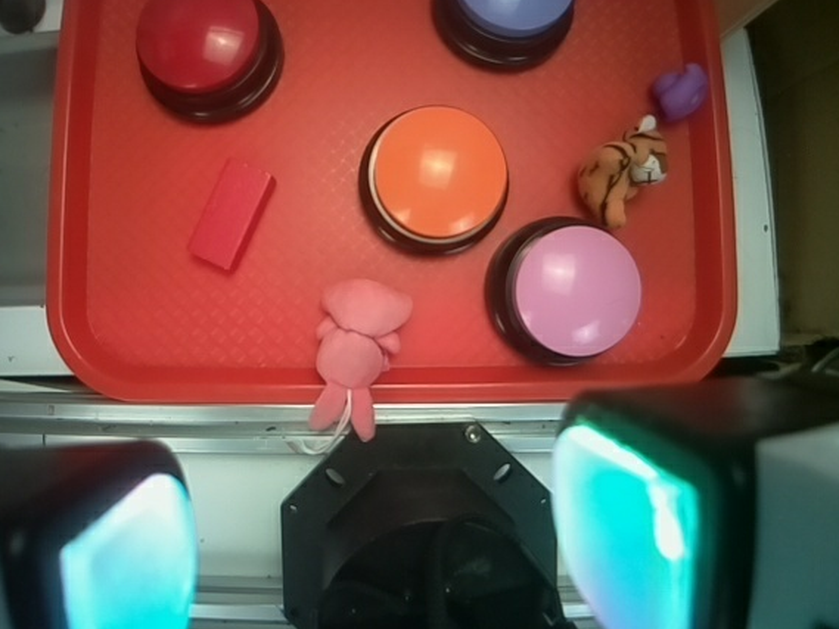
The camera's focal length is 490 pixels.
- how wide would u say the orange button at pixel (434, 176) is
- About 7.8cm
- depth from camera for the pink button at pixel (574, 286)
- About 25.7cm
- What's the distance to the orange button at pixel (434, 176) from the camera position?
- About 25.7cm
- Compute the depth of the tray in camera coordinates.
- About 28.4cm
